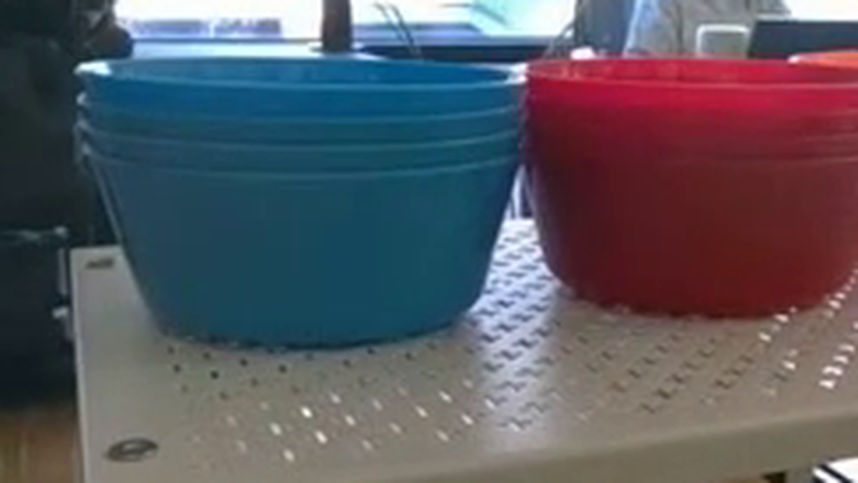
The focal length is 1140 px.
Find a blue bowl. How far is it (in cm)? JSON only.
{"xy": [285, 260], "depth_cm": 25.8}
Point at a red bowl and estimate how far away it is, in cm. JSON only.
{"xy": [674, 239], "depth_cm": 30.5}
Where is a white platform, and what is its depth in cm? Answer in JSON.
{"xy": [565, 404], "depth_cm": 25.4}
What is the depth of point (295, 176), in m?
0.25
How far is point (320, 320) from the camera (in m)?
0.27
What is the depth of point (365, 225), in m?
0.26
